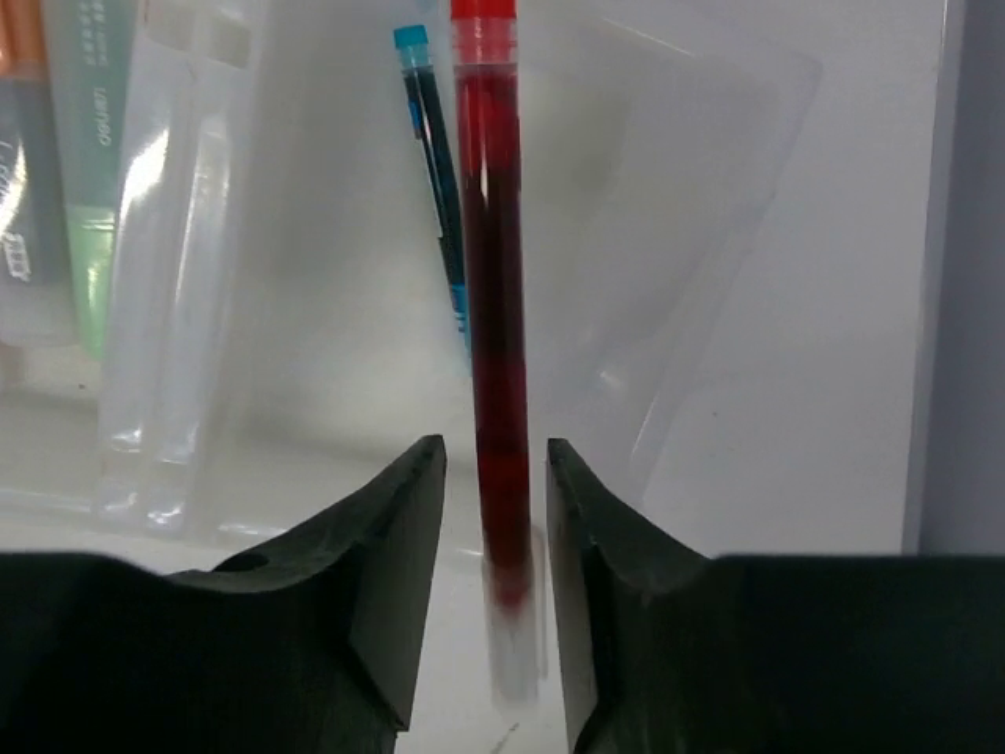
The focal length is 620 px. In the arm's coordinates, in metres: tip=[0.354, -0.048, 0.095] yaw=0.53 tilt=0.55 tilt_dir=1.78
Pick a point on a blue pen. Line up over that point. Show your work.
Blue pen: pixel (410, 38)
Where the gripper would land: (492, 451)
Gap right in the picture ≈ -0.013 m
Gap up in the picture ≈ 0.099 m
Picture right, in the arm's axes = (cos(yaw), sin(yaw)) = (cos(0.53), sin(0.53)) = (0.863, 0.506)
Picture up, in the arm's axes = (-sin(yaw), cos(yaw)) = (-0.506, 0.863)
Move = gap right × picture right + gap up × picture up = -0.013 × (0.863, 0.506) + 0.099 × (-0.506, 0.863) = (-0.061, 0.079) m
Goal = tip + move = (0.354, -0.048) + (-0.061, 0.079) = (0.293, 0.031) m
Length of the move = √((-0.061)² + 0.079²) = 0.100 m
Lined up before the move (within 0.02 m)? 0.100 ≥ 0.02, so no
